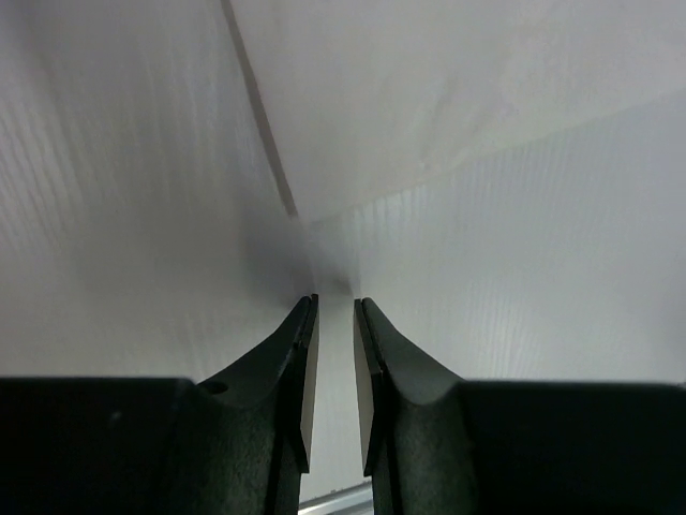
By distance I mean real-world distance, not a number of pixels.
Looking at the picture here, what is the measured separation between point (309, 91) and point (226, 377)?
0.265 ft

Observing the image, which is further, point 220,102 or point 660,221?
point 660,221

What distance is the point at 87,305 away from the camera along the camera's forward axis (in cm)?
12.8

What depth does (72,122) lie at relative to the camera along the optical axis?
0.105m

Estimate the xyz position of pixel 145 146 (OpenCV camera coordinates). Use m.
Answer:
(-0.054, -0.031, 0.113)

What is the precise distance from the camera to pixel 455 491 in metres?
0.038

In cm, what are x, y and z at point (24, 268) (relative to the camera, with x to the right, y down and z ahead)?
(-9.1, 0.3, 11.8)

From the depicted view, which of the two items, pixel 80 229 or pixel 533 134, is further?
pixel 533 134

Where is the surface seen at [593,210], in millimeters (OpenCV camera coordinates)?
(104, -21, 174)

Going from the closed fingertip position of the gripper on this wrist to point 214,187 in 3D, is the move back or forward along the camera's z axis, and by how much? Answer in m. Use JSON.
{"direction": "back", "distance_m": 0.026}

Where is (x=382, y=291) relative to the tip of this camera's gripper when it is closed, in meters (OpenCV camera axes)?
(0.018, -0.006, 0.011)

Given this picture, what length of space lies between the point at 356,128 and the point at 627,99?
106 millimetres

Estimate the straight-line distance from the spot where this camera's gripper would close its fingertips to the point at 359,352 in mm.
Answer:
28

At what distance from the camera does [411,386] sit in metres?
0.075

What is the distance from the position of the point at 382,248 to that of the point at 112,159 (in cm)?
8.8

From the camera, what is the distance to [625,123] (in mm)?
159

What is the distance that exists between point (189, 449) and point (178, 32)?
0.104 m

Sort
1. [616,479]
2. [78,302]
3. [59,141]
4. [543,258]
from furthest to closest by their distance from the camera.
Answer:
[543,258]
[78,302]
[59,141]
[616,479]

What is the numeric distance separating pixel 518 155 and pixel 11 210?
15.8cm

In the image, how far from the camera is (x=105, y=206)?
0.383 feet

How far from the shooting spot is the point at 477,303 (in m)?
0.178

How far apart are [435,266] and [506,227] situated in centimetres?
3.2

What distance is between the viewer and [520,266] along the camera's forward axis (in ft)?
0.578

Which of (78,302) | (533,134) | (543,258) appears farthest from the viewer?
(543,258)

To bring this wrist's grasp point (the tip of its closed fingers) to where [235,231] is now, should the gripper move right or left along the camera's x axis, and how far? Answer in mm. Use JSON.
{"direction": "left", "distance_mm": 31}

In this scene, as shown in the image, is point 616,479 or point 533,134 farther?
point 533,134

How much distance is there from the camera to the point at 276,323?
0.152 metres
